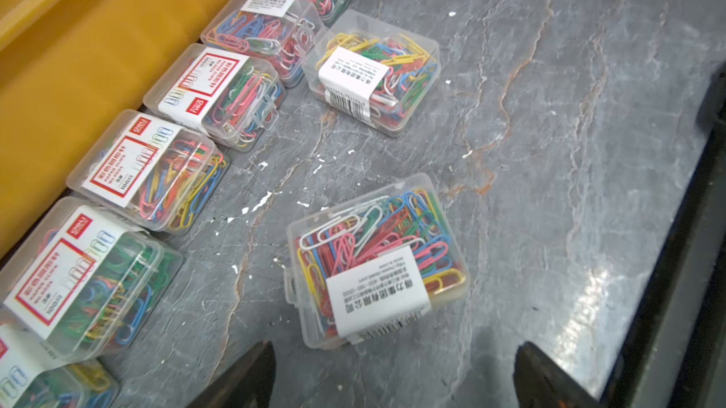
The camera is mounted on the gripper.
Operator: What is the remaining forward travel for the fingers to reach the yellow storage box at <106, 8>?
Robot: 12.2 centimeters
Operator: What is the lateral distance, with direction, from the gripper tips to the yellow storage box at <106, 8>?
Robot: 16.3 centimeters to the left
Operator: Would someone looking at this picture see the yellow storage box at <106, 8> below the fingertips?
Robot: no
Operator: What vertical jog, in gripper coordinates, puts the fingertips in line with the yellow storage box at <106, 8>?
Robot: 10.5 centimeters up
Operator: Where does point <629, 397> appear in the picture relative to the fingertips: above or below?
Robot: below
